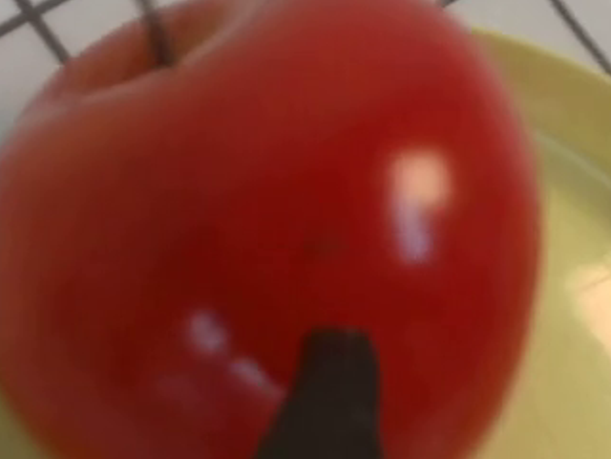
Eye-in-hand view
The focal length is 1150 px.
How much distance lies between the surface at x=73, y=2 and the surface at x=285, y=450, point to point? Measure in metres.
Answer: 0.166 m
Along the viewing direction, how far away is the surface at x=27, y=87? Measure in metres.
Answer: 0.226 m
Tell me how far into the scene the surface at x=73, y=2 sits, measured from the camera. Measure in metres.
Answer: 0.232 m
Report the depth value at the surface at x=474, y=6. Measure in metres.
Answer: 0.252 m
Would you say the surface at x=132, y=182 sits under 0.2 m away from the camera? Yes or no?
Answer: yes
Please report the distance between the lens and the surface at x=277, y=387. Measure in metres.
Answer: 0.139 m
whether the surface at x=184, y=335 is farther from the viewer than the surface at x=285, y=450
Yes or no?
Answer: yes
